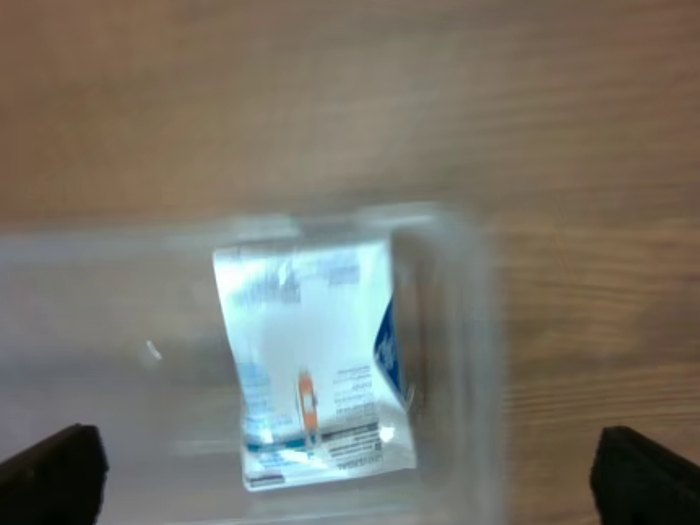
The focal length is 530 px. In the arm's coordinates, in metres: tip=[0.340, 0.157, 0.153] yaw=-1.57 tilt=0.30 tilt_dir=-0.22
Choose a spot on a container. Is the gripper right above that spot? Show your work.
Container: pixel (8, 337)
Going straight down, the gripper lands at: (321, 305)
Error right in the picture ≈ -0.156 m
Error up in the picture ≈ -0.026 m
Picture right, in the arm's axes = (cos(yaw), sin(yaw)) = (cos(-1.57), sin(-1.57)) = (0.001, -1.000)
Picture up, in the arm's axes = (-sin(yaw), cos(yaw)) = (1.000, 0.001)
Move = error right · picture right + error up · picture up = -0.156 · (0.001, -1.000) + (-0.026) · (1.000, 0.001) = (-0.026, 0.156) m
New position = tip + move = (0.340, 0.157) + (-0.026, 0.156) = (0.314, 0.313) m
Distance to move = √((-0.026)² + 0.156²) = 0.158 m
Lined up (within 0.02 m)? 0.158 ≥ 0.02, so no
